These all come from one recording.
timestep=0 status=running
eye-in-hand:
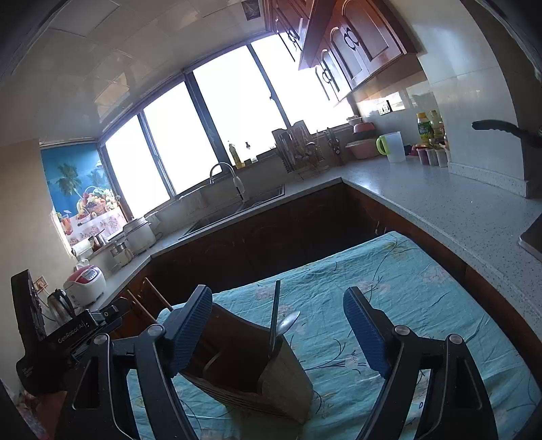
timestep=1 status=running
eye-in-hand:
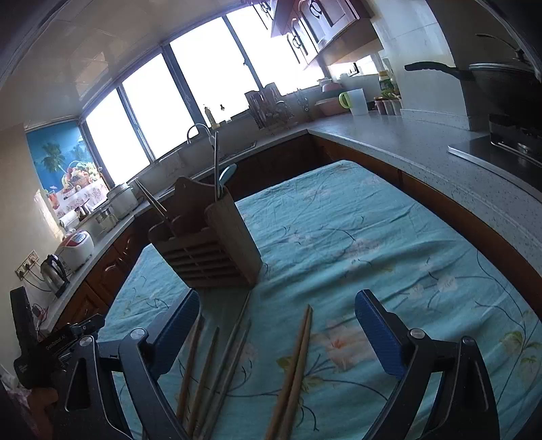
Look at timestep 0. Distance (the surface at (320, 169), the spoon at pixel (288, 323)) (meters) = 1.44
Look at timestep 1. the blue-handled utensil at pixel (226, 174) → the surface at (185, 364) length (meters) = 0.27
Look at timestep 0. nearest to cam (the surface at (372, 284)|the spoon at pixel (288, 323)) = spoon at pixel (288, 323)
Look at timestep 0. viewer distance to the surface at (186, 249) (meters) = 1.32
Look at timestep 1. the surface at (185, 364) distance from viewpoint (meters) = 0.22
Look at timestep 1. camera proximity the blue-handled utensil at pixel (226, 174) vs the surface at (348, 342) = surface at (348, 342)
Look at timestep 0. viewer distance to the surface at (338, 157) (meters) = 1.41
